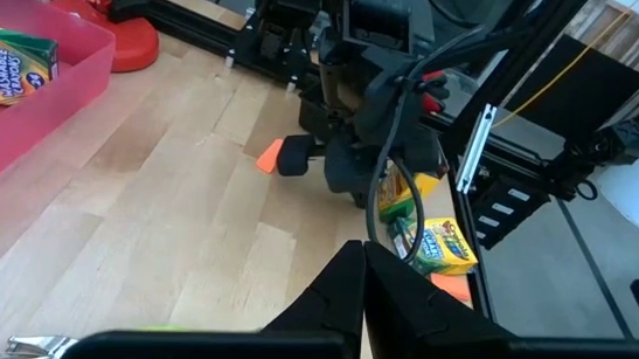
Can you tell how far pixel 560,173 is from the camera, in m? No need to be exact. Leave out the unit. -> 0.72
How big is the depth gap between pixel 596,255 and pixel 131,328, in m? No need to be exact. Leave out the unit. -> 2.01
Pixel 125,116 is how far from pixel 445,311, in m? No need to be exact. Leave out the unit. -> 0.48
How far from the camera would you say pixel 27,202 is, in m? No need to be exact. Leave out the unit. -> 0.34
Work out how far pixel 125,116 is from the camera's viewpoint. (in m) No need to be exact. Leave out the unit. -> 0.46
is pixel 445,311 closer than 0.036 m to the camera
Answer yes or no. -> no
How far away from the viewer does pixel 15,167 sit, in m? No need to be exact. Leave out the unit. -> 0.36
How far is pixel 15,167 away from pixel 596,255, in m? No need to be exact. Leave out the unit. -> 2.85
